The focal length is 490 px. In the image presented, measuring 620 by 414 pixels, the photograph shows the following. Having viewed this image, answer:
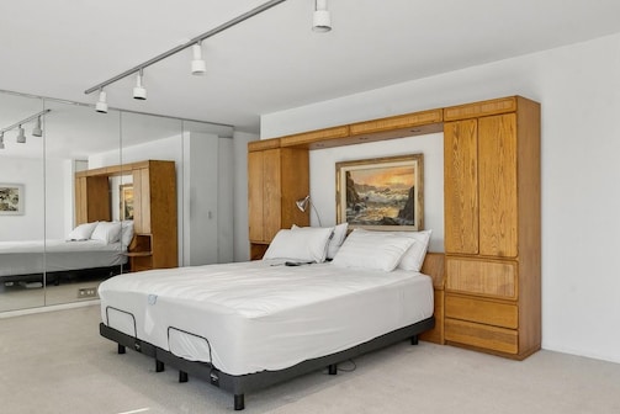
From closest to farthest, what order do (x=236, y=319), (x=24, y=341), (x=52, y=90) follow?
1. (x=236, y=319)
2. (x=24, y=341)
3. (x=52, y=90)

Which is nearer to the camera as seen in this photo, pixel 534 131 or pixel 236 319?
pixel 236 319

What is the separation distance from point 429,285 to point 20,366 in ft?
10.8

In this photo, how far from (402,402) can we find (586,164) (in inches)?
93.5

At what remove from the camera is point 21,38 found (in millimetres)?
3865

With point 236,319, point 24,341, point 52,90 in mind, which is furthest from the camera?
point 52,90

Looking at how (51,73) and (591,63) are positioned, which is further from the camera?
(51,73)

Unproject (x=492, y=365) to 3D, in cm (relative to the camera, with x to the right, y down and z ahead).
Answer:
(137, 119, 362)

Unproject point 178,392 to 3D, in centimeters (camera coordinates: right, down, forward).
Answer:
(-85, 120, 319)

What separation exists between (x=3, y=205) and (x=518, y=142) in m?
5.44

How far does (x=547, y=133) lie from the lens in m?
4.04

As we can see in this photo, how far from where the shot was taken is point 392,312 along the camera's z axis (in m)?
3.78

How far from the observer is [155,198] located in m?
6.92

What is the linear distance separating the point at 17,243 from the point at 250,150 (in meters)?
2.89

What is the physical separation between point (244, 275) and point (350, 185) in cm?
196

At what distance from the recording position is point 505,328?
12.4 ft

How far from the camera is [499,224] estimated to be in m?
3.82

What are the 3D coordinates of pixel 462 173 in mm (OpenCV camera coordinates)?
(1271, -280, 4075)

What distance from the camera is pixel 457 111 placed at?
4.11 m

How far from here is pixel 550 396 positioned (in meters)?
3.00

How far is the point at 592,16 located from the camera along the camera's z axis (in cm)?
339

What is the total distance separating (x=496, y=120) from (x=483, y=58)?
2.45 feet

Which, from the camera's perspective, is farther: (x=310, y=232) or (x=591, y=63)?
(x=310, y=232)
